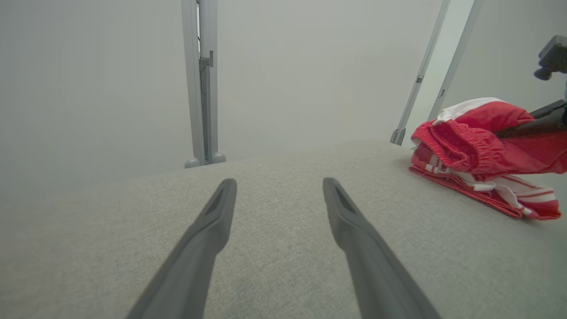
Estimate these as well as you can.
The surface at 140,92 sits 459 mm from the camera.
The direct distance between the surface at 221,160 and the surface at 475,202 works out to 568 mm.
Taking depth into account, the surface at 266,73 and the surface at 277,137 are 199 mm apart.
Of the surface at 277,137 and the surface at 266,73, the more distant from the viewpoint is the surface at 277,137.
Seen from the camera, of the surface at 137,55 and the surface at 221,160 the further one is the surface at 221,160.
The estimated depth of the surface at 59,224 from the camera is 176 mm.
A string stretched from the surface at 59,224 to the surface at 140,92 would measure 373 mm.
